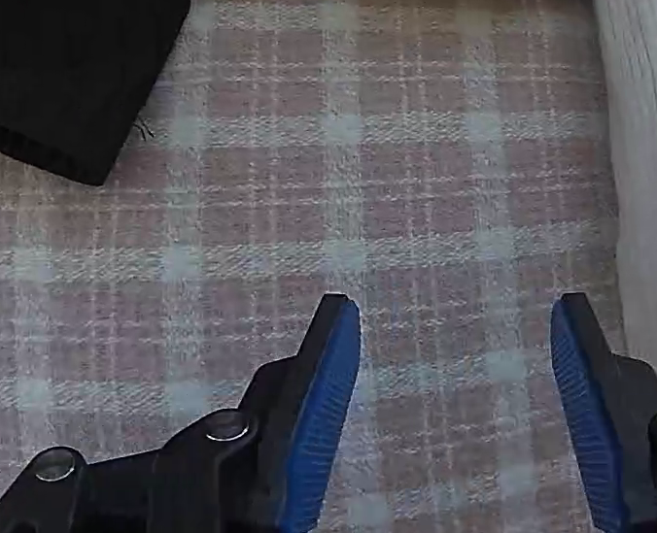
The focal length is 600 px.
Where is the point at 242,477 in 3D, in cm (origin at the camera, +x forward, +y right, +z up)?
(8.3, -1.3, -3.1)

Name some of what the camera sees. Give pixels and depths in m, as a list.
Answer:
- plaid cloth [273,192]: 0.194 m

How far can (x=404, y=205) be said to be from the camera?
199mm

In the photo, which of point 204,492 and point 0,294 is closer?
point 204,492

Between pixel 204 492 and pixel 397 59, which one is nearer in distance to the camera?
pixel 204 492

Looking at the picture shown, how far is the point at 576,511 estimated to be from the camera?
0.641 ft

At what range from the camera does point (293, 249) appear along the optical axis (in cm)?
19.4

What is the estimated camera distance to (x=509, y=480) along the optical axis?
0.195 m

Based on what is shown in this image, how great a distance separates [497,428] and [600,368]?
11.1cm

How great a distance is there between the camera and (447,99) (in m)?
0.203

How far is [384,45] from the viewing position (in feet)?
0.662

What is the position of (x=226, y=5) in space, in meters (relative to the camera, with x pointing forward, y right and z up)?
(0.199, -0.040, 0.091)

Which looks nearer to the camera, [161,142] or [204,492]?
[204,492]

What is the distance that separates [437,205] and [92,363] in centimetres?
12.9

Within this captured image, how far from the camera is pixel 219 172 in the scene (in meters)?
0.194

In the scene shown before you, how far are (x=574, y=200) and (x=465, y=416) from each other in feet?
0.293

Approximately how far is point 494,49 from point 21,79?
17.5cm

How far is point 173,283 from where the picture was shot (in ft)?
0.626
